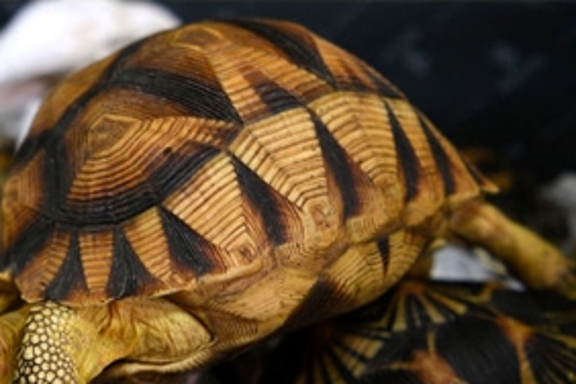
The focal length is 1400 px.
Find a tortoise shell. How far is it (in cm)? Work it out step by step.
Location: (227, 170)
Edge pixels: (7, 186), (460, 158)
Size in pixels = sqrt((460 - 7)**2 + (186 - 158)**2) = 454 px
Real size ~ 14.0 cm
Distance from the camera = focal length * real size / size in pixels = 1400 * 14.0 / 454 = 43.2 cm
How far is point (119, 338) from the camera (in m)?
0.43
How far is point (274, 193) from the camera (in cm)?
42.2
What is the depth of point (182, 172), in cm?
42.5
